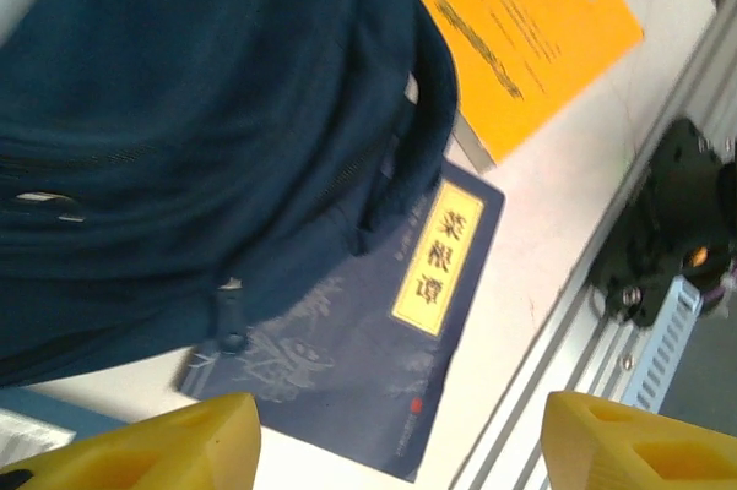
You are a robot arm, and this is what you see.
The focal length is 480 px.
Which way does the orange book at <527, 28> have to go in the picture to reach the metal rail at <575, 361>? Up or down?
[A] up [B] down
[B] down
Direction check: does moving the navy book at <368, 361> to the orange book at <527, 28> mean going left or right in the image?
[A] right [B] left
[A] right
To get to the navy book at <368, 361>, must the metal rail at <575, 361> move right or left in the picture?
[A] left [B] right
[A] left
